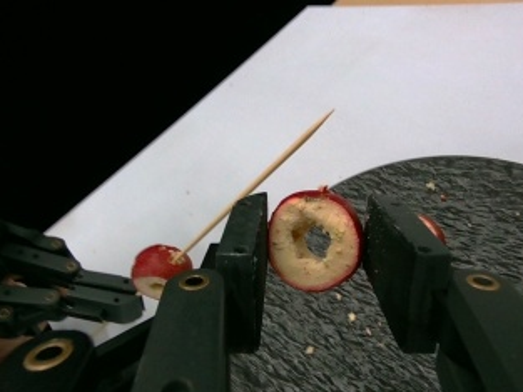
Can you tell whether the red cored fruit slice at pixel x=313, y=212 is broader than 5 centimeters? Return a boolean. False
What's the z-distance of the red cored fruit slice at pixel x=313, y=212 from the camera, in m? About 0.084 meters
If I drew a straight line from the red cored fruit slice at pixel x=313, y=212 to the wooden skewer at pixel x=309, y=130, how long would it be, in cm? About 26.8 centimeters
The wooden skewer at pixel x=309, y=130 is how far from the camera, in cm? About 34.3 centimeters
